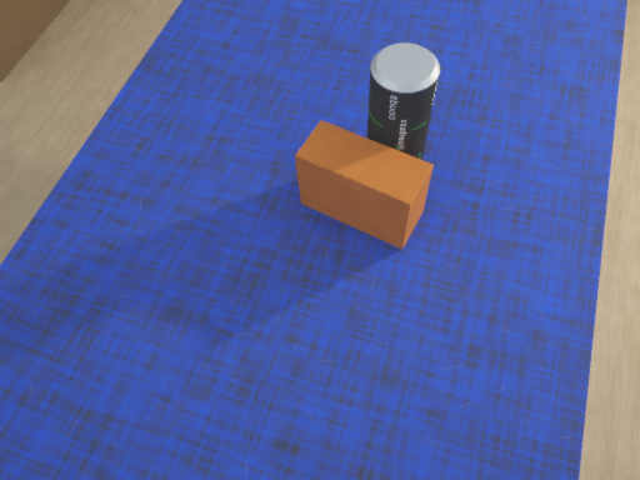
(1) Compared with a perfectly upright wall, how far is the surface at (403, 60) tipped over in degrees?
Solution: 90 deg
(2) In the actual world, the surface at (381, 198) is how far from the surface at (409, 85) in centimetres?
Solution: 8.9 centimetres
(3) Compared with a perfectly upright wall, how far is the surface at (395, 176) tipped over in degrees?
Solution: 90 deg
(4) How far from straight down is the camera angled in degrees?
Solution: 30 deg
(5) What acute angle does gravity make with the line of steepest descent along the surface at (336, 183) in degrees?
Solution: 0 deg
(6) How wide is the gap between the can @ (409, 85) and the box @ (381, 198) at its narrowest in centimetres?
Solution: 0.6 centimetres
